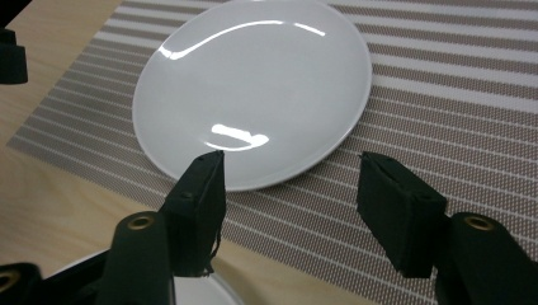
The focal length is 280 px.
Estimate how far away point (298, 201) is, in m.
0.192
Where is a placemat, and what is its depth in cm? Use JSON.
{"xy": [449, 118], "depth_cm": 19.5}
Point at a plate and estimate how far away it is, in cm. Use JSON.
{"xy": [253, 90], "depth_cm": 23.7}
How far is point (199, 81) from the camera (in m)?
0.256
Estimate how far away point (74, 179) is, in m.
0.238
